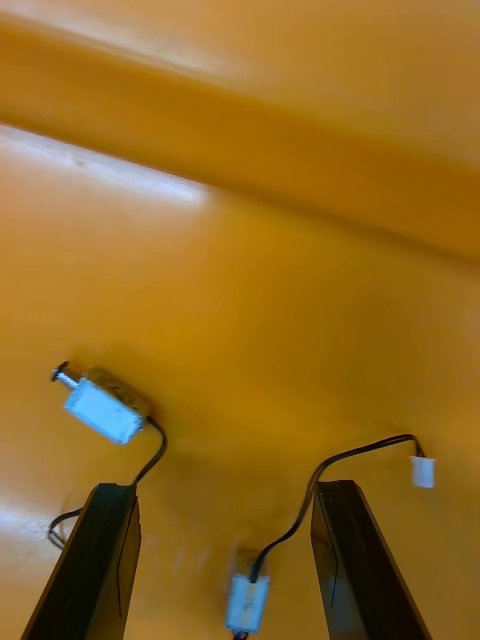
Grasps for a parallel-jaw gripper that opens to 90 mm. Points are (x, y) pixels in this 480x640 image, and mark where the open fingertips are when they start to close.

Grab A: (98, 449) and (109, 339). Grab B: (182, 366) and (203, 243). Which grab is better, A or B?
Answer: A

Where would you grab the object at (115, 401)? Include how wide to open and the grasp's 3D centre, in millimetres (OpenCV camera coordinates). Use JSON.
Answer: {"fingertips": [[74, 437], [132, 350]], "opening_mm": 34, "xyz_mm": [-38, 25, 116]}

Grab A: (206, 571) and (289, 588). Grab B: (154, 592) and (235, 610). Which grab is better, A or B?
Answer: A

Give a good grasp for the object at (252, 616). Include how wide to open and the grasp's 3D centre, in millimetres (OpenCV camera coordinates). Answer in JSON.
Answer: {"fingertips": [[194, 582], [298, 591]], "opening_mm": 34, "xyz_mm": [5, 91, 128]}

